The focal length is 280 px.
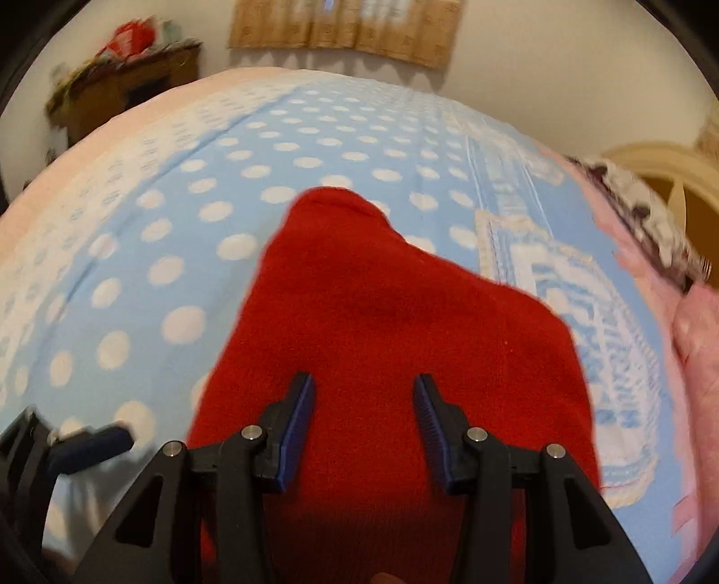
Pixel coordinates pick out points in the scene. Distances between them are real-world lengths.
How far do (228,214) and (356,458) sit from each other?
195mm

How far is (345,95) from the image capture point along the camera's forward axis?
45.4 centimetres

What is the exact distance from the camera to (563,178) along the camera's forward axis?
0.49 meters

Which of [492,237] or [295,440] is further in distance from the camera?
[492,237]

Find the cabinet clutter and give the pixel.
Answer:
(130, 35)

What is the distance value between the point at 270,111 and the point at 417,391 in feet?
1.51

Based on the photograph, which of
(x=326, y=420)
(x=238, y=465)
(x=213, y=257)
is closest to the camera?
(x=238, y=465)

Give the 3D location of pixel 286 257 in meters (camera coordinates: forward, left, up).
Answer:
(0.145, 0.043, 0.029)

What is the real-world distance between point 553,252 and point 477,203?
0.346ft

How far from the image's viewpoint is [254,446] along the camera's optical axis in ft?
0.22

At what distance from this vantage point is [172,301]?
0.472 ft

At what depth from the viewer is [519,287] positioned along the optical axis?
0.671 feet

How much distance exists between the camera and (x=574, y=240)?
29.6 centimetres

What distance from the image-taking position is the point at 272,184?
8.65 inches

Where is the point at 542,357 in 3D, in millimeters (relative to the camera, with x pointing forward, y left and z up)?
(140, -107, -28)

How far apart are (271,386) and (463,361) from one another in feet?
0.30

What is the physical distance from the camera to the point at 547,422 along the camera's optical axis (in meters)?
0.12

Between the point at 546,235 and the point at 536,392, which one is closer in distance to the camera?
the point at 536,392
